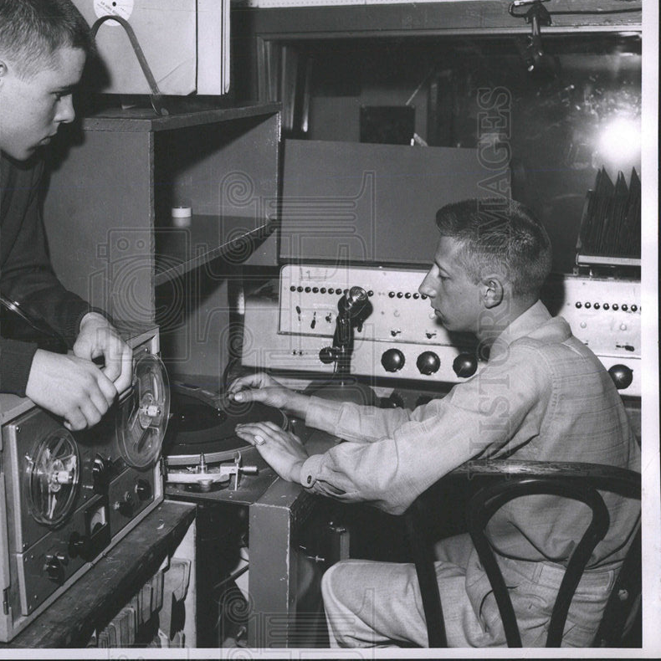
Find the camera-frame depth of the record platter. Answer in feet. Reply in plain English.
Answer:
About 7.3ft from the camera.
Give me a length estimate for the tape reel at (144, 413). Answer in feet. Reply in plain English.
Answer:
About 0.6ft.
